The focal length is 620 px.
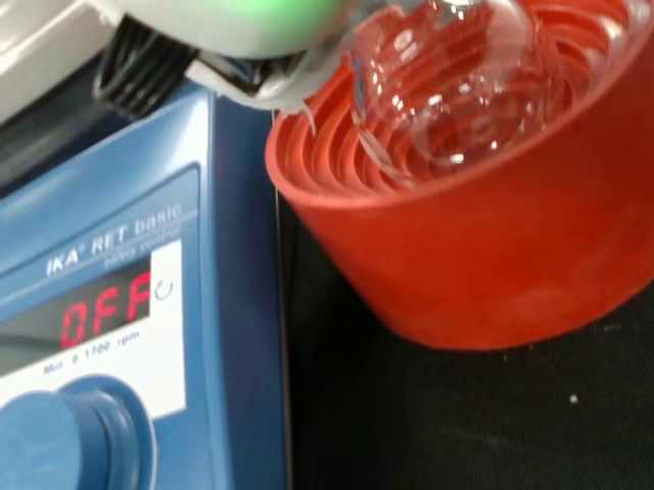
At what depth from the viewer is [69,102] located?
0.184 metres

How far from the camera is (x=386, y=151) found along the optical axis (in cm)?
14.9

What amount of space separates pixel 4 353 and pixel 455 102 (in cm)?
12.3

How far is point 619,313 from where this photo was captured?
132mm

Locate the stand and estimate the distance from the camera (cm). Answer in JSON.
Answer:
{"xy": [481, 245], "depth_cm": 12.0}

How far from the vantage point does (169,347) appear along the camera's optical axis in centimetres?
12.7

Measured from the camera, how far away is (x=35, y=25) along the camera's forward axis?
190 millimetres

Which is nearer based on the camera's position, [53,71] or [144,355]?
[144,355]

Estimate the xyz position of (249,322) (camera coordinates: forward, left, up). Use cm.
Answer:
(13.3, 1.7, -1.6)

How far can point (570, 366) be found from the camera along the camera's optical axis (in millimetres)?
129

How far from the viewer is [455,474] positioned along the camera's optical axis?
0.125m

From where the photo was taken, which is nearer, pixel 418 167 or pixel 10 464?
pixel 10 464

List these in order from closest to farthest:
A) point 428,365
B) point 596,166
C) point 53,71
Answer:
point 596,166 → point 428,365 → point 53,71

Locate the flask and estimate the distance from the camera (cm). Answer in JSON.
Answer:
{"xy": [450, 72], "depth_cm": 14.4}

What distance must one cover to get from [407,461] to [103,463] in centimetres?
6.0

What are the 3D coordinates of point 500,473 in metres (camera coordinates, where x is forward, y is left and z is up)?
(0.121, -0.033, -0.044)

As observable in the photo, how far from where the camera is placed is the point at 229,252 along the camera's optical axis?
0.449ft

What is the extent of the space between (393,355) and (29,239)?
10.0 centimetres
